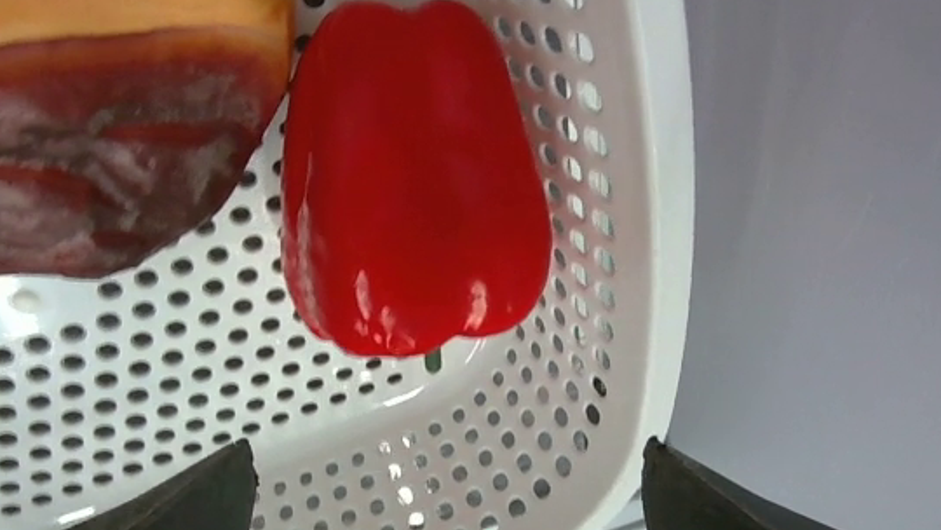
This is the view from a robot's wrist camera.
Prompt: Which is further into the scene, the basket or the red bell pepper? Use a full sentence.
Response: Between the basket and the red bell pepper, the more distant from the lens is the basket.

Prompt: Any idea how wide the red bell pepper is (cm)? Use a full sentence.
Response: The real-world width of the red bell pepper is close to 6.4 centimeters.

